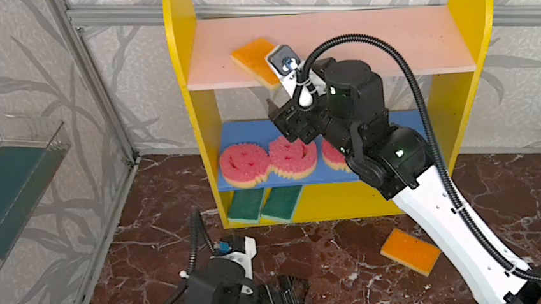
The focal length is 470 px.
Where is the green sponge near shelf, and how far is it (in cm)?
(245, 203), 109.7 cm
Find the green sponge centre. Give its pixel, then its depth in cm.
(280, 206), 109.5 cm
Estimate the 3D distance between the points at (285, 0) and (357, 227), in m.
0.52
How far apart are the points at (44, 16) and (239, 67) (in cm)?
45.3
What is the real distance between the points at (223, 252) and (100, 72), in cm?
63.3
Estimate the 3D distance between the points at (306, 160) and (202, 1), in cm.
38.8
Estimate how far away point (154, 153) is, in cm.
127.6
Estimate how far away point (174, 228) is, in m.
1.09
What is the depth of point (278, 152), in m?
0.99
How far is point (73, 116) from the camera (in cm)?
103.5
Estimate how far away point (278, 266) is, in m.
1.02
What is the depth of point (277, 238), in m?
1.07
